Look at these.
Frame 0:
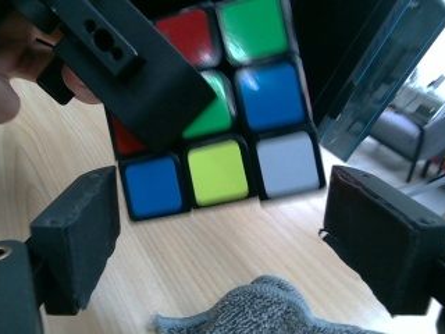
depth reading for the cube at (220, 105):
68 mm
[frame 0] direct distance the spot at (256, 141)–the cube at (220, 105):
12 mm
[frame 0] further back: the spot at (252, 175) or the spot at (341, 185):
the spot at (341, 185)
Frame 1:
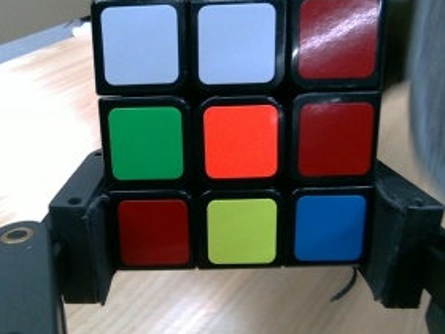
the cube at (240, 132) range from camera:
81 mm
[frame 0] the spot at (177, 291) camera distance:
182 mm
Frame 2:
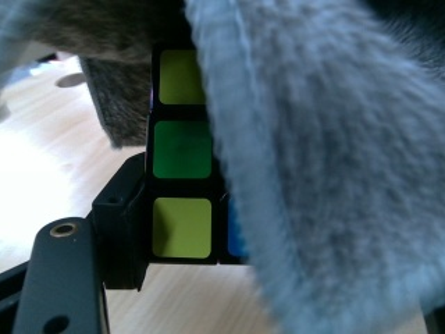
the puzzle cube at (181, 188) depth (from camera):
91 mm
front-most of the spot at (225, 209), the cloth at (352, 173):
the cloth at (352, 173)
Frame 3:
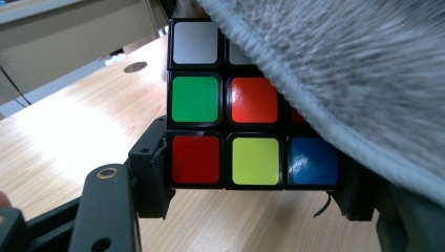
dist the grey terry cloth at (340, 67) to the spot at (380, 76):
12 mm
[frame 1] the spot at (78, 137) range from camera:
280 mm
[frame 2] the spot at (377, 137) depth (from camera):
68 mm
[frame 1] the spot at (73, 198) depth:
76 mm
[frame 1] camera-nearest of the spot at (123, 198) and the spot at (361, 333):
the spot at (123, 198)
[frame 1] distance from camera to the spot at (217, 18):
75 mm
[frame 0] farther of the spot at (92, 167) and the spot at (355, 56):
the spot at (355, 56)
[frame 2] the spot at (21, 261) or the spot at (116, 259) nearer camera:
the spot at (116, 259)
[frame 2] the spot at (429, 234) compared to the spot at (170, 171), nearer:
the spot at (429, 234)
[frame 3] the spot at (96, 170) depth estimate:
74 mm
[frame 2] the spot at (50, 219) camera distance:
226 mm
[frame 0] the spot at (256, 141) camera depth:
70 mm
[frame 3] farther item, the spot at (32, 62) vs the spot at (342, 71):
the spot at (32, 62)
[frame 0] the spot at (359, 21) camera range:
1240 mm
